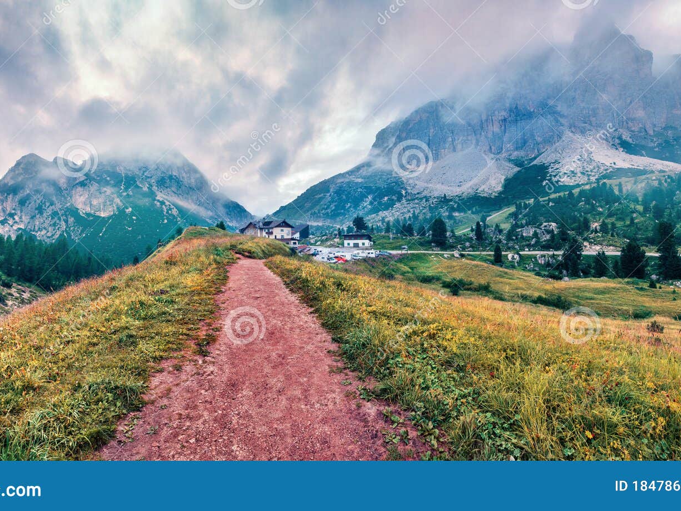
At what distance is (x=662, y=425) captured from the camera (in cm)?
493

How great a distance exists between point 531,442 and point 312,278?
12.3m

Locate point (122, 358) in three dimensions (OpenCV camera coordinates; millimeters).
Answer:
(-5081, 2399, 6989)

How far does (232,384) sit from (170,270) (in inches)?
516

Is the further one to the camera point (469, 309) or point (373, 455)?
point (469, 309)

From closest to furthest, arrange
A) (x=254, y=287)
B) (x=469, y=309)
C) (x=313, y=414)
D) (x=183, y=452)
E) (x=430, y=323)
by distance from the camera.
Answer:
(x=183, y=452) → (x=313, y=414) → (x=430, y=323) → (x=469, y=309) → (x=254, y=287)

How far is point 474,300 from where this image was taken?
70.9 feet

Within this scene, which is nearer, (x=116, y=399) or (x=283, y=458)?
(x=283, y=458)

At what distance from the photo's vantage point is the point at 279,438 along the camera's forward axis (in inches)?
195

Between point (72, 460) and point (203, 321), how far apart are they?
6.22 m

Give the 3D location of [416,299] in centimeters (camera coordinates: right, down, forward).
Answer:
(323, 192, 1358)

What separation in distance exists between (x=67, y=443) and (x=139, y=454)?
3.39ft

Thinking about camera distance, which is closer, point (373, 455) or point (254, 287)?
point (373, 455)

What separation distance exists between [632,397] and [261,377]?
706cm

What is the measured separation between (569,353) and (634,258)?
308ft

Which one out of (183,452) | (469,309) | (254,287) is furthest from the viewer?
(254,287)

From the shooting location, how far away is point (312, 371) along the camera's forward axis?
7188 mm

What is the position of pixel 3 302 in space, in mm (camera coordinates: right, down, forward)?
(-73819, 10420, 64828)

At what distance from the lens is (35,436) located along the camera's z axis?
4377 millimetres

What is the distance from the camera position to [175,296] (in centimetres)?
1249

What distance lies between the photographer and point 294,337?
30.5ft

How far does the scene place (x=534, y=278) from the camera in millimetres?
71186
